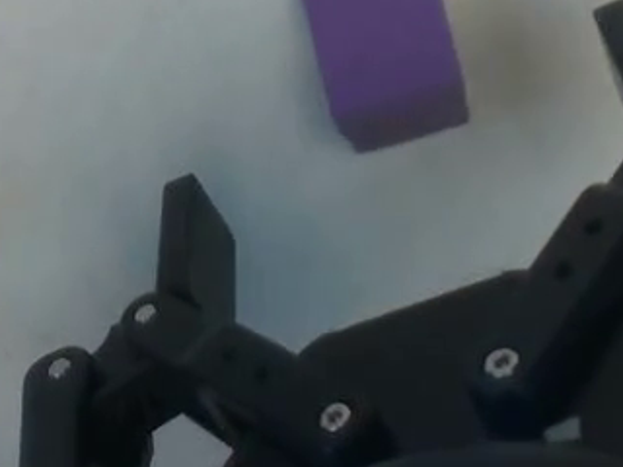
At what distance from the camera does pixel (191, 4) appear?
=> about 272 mm
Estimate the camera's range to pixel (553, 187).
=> about 308 mm
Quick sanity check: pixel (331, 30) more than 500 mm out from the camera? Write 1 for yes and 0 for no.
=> 0
